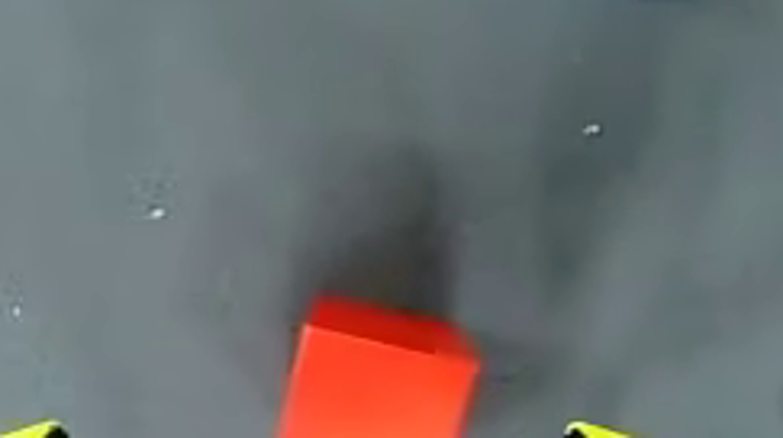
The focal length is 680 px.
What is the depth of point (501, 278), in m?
0.136
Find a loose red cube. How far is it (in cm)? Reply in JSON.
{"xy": [375, 407], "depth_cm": 10.7}
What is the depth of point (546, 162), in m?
0.135
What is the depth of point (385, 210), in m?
0.137
